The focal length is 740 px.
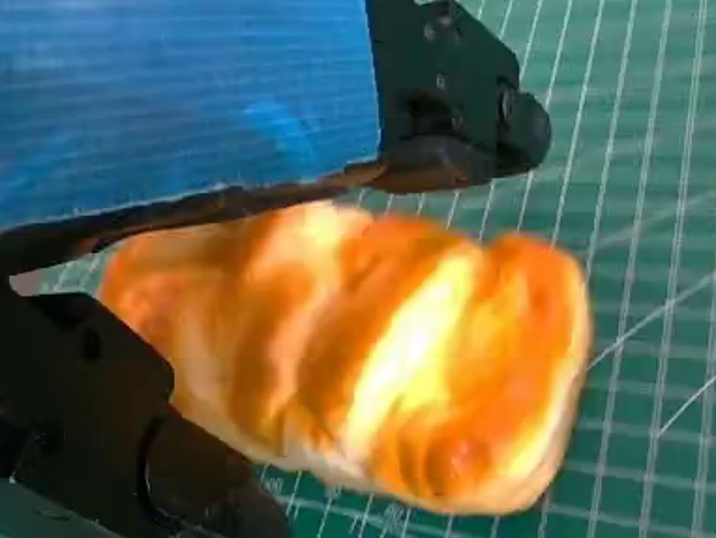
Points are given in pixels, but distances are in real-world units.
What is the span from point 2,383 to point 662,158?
0.16 metres

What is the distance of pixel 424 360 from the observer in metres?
0.13

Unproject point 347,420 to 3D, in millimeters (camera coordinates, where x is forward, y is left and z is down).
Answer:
(130, 2, 27)

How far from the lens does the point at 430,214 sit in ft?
0.67

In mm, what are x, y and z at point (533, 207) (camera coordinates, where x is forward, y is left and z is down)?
(192, -46, -16)

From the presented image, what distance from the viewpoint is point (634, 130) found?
0.19m

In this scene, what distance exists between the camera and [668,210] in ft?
0.58

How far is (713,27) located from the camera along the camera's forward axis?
20.4 centimetres

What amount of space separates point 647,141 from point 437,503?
4.49 inches

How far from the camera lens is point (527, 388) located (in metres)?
0.13

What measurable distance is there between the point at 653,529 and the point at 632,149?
0.322 feet

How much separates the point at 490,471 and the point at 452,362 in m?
0.02

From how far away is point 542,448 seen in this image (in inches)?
5.01

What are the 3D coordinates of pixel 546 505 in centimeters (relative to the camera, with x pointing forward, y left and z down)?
(14.8, -3.9, 4.9)

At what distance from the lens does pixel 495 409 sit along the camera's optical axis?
0.13 m

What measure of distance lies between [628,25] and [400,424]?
0.491 ft

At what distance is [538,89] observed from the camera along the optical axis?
0.704ft
